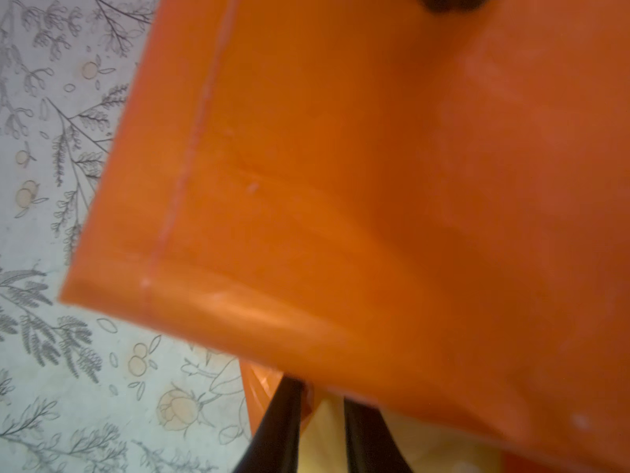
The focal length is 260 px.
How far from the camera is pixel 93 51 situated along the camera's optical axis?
0.143 meters

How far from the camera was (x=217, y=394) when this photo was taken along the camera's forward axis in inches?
4.65

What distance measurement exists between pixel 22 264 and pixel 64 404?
67 mm

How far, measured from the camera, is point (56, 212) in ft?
0.449

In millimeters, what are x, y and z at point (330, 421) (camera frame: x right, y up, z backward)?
(7, -70, -108)

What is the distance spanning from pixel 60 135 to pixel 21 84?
39mm

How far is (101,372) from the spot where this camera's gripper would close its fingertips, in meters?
0.107

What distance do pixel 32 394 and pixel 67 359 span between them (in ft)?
0.074

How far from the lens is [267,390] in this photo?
11.4 centimetres

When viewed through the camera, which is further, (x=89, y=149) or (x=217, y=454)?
(x=89, y=149)

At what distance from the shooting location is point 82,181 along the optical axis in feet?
0.447

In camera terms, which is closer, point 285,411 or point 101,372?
point 285,411

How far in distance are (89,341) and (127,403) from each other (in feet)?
0.106

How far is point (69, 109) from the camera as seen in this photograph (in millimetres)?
141

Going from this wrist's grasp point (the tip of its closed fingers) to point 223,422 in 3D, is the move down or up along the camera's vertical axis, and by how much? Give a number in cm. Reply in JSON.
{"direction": "down", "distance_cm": 2.6}

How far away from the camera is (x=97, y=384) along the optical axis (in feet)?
0.413

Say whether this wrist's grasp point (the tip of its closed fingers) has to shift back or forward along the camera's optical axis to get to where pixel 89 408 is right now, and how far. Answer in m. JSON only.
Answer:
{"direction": "forward", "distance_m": 0.029}

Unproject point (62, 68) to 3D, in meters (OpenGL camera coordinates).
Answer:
(-0.135, 0.084, -0.144)

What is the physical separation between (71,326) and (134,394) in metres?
0.044

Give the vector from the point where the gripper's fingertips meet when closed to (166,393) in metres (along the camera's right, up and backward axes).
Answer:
(-0.070, -0.016, -0.025)

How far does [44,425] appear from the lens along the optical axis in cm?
12.8

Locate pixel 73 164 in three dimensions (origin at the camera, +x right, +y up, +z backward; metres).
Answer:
(-0.123, 0.034, -0.138)

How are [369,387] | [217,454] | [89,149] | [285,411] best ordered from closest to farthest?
[369,387], [285,411], [217,454], [89,149]

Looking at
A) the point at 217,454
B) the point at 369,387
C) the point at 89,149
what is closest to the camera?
the point at 369,387

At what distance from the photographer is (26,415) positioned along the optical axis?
0.129 metres

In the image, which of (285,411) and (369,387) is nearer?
(369,387)
